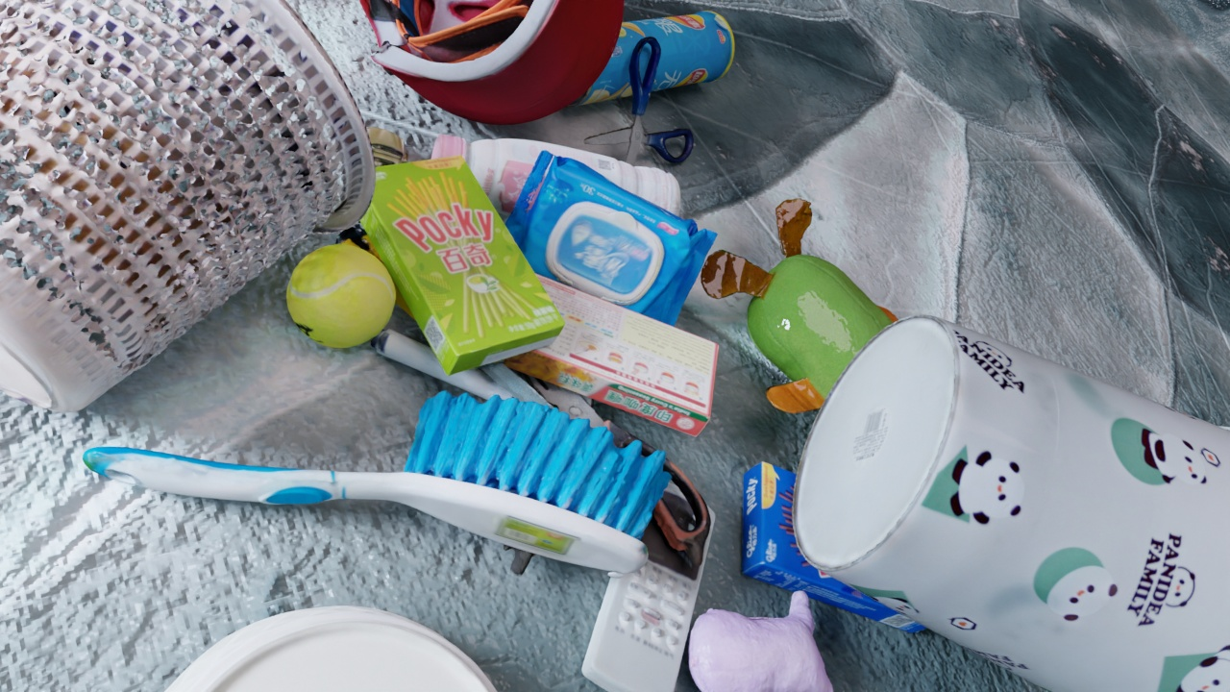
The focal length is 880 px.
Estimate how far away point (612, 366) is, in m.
0.619
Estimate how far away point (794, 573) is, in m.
0.649
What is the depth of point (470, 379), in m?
0.573
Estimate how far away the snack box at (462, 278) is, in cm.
58.9
